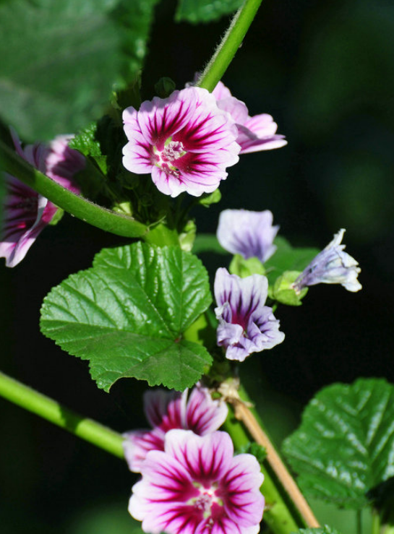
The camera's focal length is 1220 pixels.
Could you estimate how far pixel x=107, y=153 is from the camera? 40.5 centimeters
How far does the camera sit from the dry stick at x=275, y=462? 43.5 centimeters
Tell me the distance from the camera to the pale purple flower at x=181, y=142. 42.2 centimeters
The dry stick at x=275, y=462 to the green leaf at x=133, y=315, how far? 7.3 centimeters
